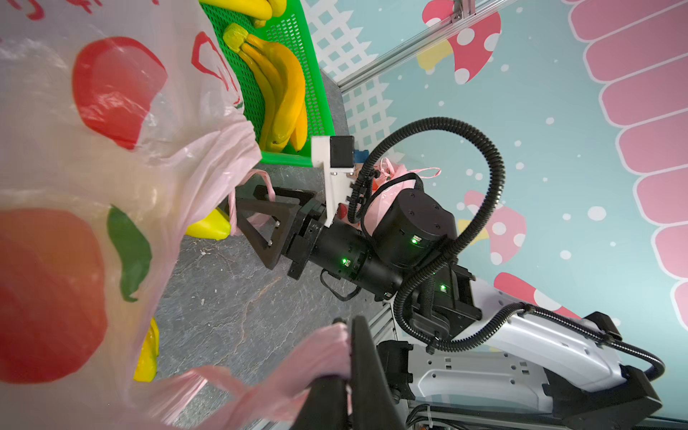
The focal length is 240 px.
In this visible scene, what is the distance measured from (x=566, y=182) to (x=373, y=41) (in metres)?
0.642

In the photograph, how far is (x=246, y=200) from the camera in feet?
0.807

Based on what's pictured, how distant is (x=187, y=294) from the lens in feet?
0.903

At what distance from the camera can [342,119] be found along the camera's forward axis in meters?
0.805

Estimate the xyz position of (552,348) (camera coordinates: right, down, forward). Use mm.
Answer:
(211, 135, 247)

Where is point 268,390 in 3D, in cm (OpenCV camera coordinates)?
(-2.7, 5.9, 8.2)

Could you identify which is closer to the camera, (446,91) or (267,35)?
(267,35)

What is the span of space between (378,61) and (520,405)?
2.888ft

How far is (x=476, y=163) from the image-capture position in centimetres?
68.2

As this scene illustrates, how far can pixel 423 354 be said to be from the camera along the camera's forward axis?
0.411m

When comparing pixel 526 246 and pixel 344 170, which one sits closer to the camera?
pixel 344 170

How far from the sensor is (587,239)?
0.555 metres

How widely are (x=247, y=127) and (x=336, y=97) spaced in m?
0.674

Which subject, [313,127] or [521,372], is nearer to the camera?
[521,372]

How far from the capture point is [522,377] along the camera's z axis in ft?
1.064

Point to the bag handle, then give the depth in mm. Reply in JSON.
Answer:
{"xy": [309, 368], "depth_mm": 74}

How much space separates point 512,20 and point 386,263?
80.4 cm

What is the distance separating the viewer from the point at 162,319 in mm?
249
